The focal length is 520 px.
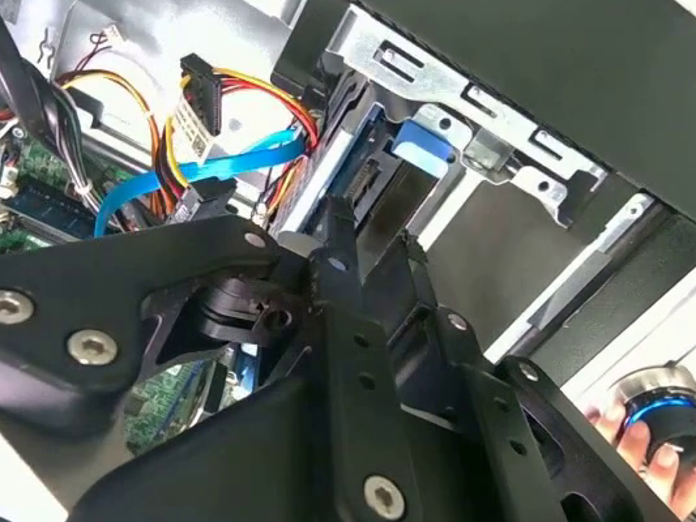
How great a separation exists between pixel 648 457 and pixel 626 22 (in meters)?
0.35

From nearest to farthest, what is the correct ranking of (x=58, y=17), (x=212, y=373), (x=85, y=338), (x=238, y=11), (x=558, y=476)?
(x=85, y=338) → (x=558, y=476) → (x=58, y=17) → (x=238, y=11) → (x=212, y=373)

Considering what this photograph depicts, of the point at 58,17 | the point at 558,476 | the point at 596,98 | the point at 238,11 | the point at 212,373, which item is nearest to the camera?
the point at 558,476

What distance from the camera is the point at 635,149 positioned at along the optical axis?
0.437 ft

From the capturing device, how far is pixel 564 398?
113 mm

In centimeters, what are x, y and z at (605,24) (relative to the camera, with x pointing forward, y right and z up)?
(11.9, 5.8, 5.3)

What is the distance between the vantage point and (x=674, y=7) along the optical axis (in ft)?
0.39

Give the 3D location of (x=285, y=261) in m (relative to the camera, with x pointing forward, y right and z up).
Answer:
(0.116, -0.014, 0.000)

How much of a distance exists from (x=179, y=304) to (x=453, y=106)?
0.08m

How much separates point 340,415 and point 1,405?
43mm

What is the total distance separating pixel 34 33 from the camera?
222 millimetres

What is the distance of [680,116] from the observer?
5.09 inches

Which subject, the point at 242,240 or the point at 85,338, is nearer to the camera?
the point at 85,338

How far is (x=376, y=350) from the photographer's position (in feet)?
0.29

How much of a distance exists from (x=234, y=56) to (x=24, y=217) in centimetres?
15.5

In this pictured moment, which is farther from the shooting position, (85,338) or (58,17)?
(58,17)

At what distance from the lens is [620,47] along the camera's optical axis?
12.1cm

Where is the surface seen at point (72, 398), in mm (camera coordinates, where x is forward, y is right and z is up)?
(60, -33, -17)

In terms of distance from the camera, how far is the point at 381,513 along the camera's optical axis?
0.197 ft

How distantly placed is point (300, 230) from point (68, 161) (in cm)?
12.3

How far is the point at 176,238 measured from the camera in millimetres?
96

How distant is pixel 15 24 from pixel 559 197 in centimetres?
23.2
